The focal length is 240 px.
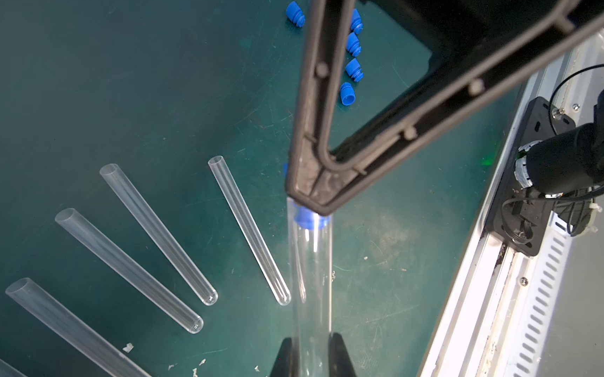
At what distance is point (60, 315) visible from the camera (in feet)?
0.649

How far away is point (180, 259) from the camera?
21.9 cm

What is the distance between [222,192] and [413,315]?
232mm

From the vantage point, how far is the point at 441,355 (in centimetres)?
23.8

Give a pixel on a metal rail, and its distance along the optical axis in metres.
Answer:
(488,287), 0.260 metres

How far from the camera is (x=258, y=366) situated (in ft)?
0.696

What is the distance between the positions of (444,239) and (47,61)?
43.6 centimetres

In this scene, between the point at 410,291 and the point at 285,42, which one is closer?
the point at 410,291

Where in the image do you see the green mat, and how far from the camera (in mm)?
(87, 69), 238 mm

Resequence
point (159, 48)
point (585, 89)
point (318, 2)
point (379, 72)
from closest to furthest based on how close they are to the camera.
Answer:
point (318, 2) → point (159, 48) → point (379, 72) → point (585, 89)

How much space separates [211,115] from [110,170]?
0.102 metres

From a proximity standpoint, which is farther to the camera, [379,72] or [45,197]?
[379,72]

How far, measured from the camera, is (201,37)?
261 mm

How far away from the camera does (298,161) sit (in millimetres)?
67

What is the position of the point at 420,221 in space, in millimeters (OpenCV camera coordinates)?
(135, 36, 262)

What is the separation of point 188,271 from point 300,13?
0.917 ft

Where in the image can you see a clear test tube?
(311, 287)

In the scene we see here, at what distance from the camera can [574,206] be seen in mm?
278

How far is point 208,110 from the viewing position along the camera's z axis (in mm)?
248

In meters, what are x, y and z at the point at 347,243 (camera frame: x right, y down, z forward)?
(0.048, 0.055, 0.244)
